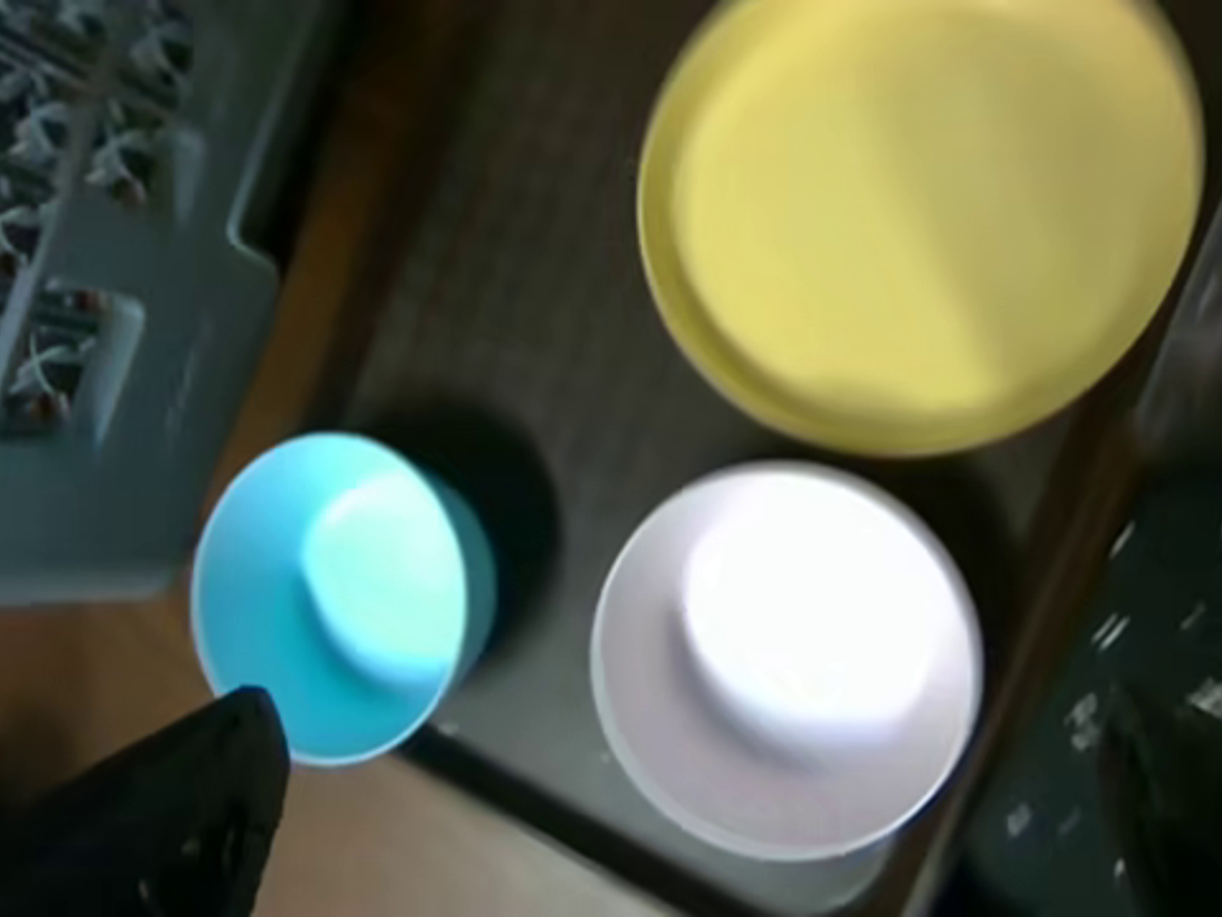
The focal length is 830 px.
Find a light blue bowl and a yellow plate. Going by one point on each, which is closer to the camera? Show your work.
Light blue bowl: pixel (344, 561), depth ≈ 35.0 cm
Yellow plate: pixel (922, 179), depth ≈ 29.8 cm
Comparison: 29.8 < 35.0
Closer to the camera: yellow plate
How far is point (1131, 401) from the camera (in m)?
0.275
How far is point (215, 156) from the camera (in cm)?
32.6
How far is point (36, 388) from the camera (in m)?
0.302
